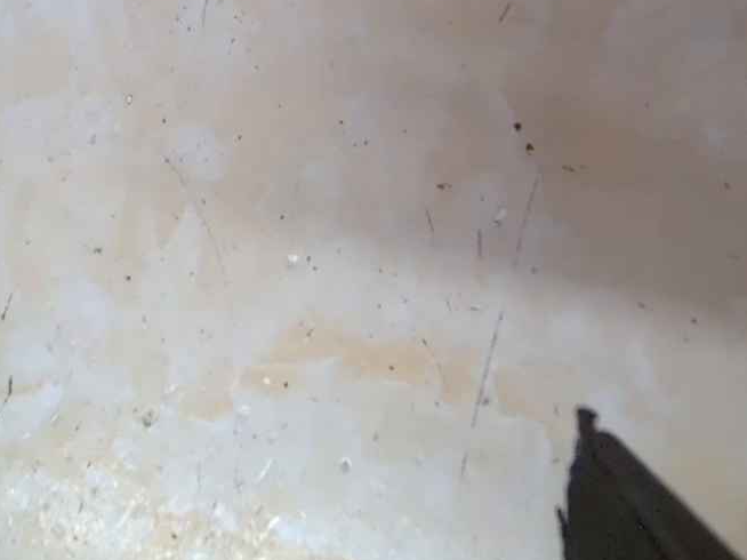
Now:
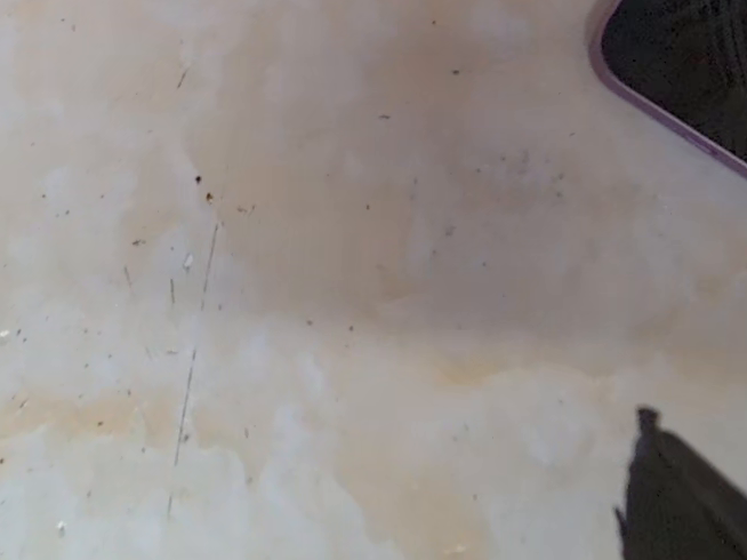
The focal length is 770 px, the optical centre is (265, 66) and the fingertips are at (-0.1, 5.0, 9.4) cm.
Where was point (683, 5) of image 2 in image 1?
out of view
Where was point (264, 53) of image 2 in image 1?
out of view
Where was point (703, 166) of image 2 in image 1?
out of view
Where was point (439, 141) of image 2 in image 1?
out of view
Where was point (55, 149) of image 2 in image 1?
[355, 73]
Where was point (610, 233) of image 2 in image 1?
out of view
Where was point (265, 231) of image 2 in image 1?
[595, 195]
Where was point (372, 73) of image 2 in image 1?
out of view
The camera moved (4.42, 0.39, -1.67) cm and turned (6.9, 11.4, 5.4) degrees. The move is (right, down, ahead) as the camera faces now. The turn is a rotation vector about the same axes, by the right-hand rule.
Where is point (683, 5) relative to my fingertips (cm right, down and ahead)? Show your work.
Same point in image 1: out of view, so can't triangulate
Depth by eye: about 20.0 cm
Right of the camera = (x - centre x) * depth / focal length = (683 - 265) * 20.0 / 770 = 10.9 cm
Down from the camera = (y - centre y) * depth / focal length = (5 - 66) * 20.0 / 770 = -1.6 cm
From the fingertips = (right, down, depth) - fingertips = (10.9, -1.6, 20.0) - (-0.1, 5.0, 9.4) = (11.0, -6.6, 10.6) cm
Is that point where the fingertips would close? no
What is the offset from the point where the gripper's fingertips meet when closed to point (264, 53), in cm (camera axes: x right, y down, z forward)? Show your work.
Same point in image 1: out of view, so can't triangulate
Depth by eye: about 21.7 cm
Right of the camera = (x - centre x) * depth / focal length = (264 - 265) * 21.7 / 770 = 0.0 cm
Down from the camera = (y - centre y) * depth / focal length = (53 - 66) * 21.7 / 770 = -0.4 cm
From the fingertips = (right, down, depth) - fingertips = (0.0, -0.4, 21.7) - (-0.1, 5.0, 9.4) = (0.1, -5.4, 12.3) cm
Is that point where the fingertips would close? no
